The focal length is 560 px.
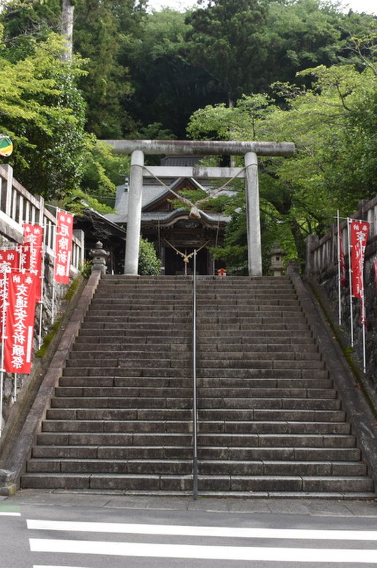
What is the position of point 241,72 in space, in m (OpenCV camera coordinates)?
(3.33, -13.26, 34.94)

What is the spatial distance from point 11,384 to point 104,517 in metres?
3.37

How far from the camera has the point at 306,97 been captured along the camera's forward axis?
663 inches

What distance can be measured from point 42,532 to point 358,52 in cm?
1242

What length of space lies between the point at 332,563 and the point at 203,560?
113cm

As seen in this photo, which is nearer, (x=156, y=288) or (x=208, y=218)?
(x=156, y=288)

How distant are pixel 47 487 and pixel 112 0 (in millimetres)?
33682

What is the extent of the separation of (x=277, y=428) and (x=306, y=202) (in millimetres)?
10476

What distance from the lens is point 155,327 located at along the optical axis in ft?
39.2

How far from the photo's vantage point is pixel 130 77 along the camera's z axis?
40219 mm

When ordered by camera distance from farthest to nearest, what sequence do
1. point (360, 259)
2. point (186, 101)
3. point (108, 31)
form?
point (186, 101) → point (108, 31) → point (360, 259)

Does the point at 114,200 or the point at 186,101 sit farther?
the point at 186,101

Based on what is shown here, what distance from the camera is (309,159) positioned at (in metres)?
16.2

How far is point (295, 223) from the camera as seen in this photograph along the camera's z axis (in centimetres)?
1886

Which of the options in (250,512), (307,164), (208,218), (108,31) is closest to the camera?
(250,512)

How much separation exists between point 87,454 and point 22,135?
856 centimetres

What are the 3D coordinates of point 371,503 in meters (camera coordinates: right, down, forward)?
(2.42, 2.90, 7.39)

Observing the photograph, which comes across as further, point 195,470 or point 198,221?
point 198,221

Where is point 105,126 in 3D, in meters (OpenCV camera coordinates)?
(-5.12, -9.76, 34.62)

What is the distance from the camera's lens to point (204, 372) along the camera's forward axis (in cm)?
1015

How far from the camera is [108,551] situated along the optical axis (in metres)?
5.05

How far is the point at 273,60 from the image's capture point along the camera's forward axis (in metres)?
35.1

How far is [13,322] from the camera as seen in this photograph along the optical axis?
8594 mm
